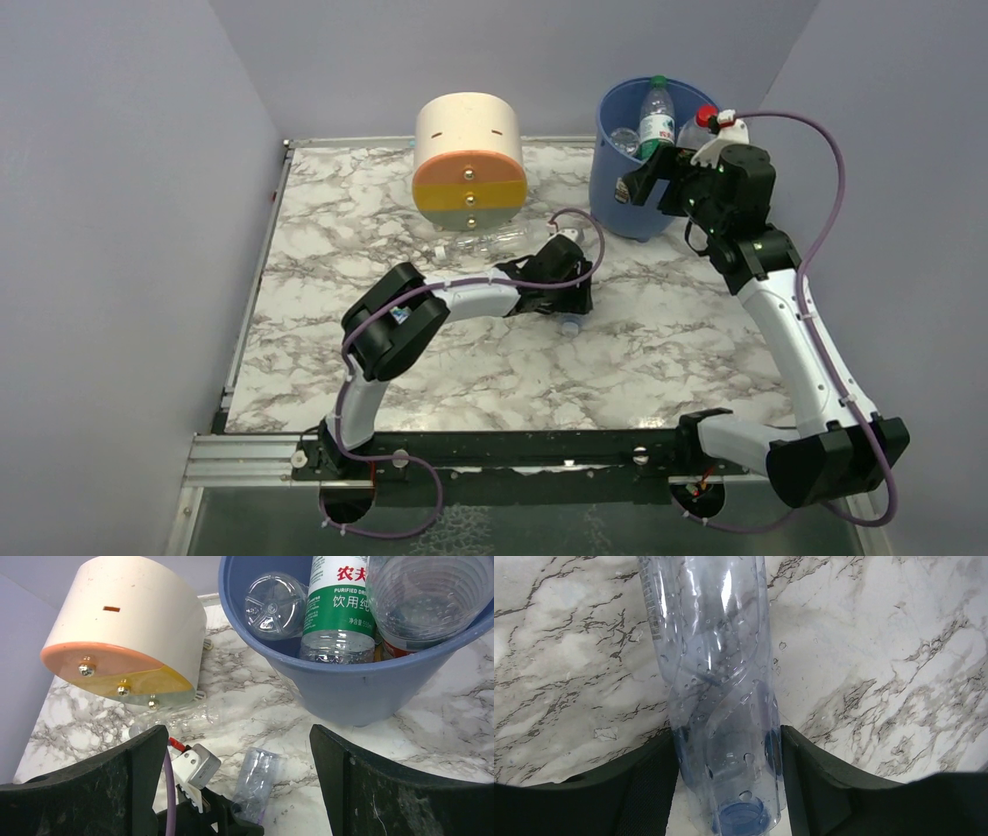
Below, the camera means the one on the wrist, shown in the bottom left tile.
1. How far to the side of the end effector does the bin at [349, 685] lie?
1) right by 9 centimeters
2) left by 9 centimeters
1) right by 9 centimeters
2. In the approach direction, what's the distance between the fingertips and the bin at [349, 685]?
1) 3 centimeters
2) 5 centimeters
2) 5 centimeters
